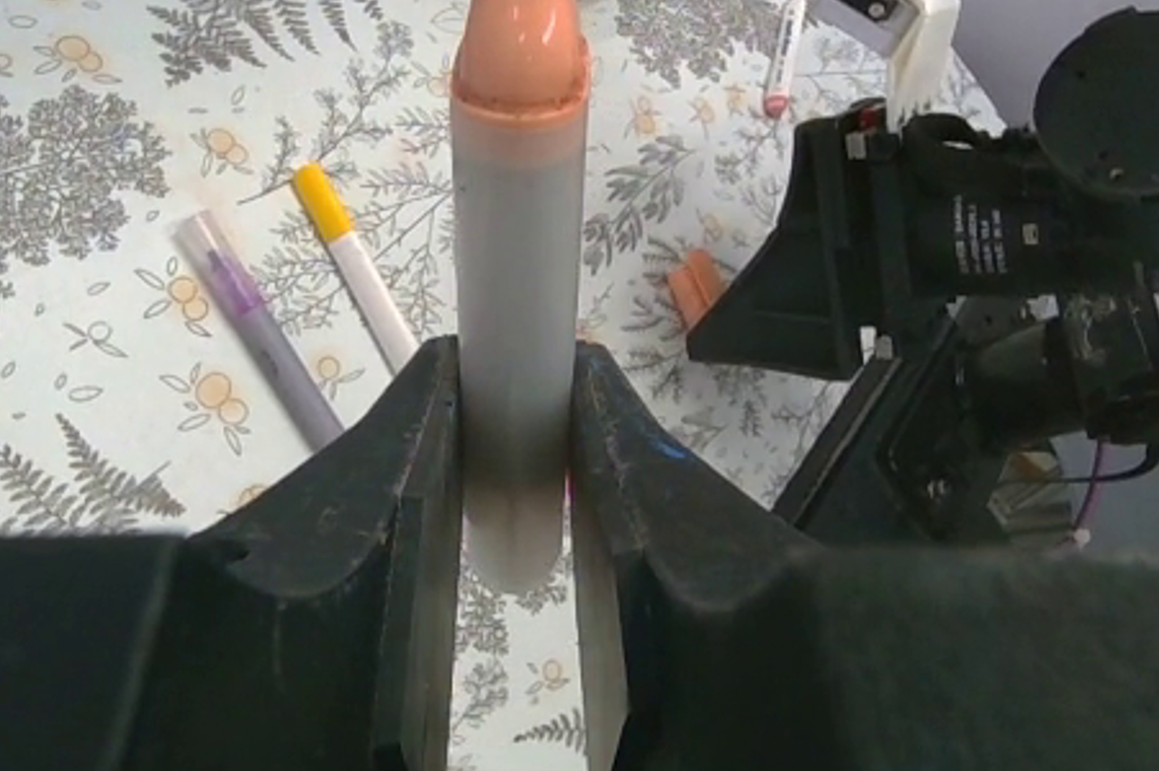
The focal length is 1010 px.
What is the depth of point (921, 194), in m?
0.38
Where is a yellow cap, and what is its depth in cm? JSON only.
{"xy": [314, 191], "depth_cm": 38.2}
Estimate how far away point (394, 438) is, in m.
0.10
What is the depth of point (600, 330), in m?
0.44
